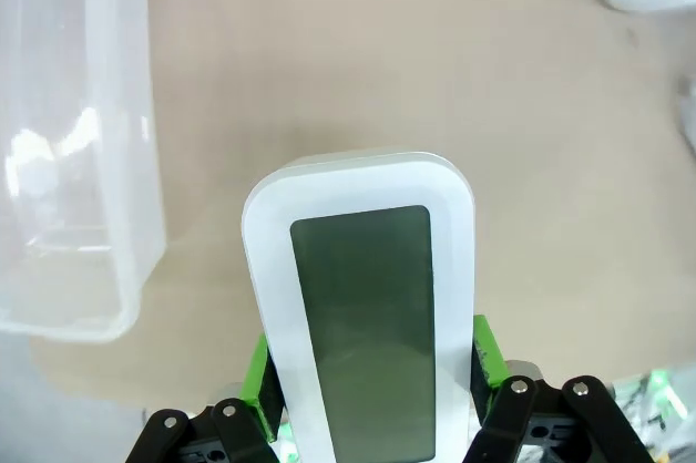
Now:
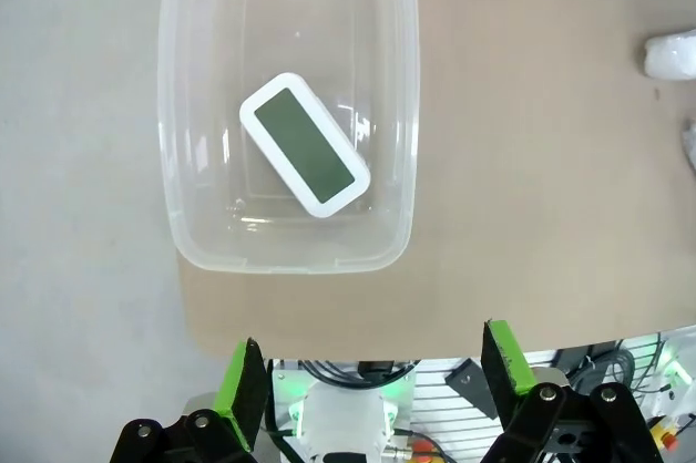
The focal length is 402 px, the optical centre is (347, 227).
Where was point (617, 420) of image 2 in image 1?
on the gripper
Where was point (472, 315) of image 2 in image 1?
hidden
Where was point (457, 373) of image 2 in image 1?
hidden
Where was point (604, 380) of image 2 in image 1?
hidden
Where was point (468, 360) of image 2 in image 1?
hidden
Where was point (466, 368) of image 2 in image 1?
hidden
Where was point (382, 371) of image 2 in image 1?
hidden
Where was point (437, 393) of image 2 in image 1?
hidden
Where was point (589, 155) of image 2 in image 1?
[510, 137]
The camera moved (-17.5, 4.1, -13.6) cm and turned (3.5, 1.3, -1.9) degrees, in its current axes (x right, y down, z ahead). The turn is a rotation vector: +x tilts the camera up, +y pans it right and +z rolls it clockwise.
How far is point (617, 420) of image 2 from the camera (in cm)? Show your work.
Match in image 1: it moves with the camera, so can't triangulate
Depth by eye: about 7.4 cm
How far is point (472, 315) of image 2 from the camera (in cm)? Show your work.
Match in image 1: hidden, so can't triangulate
Depth by eye: about 46.8 cm
